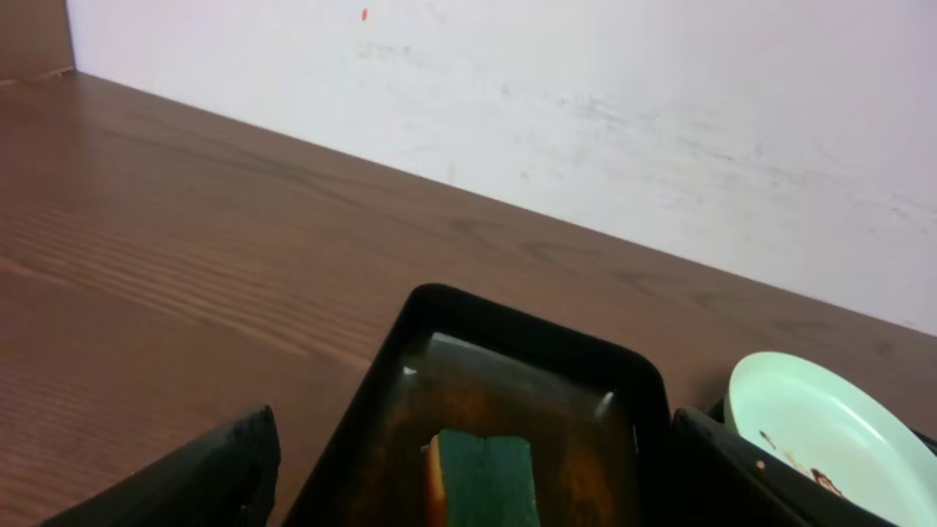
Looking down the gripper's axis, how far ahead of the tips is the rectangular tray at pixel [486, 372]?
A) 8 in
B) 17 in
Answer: A
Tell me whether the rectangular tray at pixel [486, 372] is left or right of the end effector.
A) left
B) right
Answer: B
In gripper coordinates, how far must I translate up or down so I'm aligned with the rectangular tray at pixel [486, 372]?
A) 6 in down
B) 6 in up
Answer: A
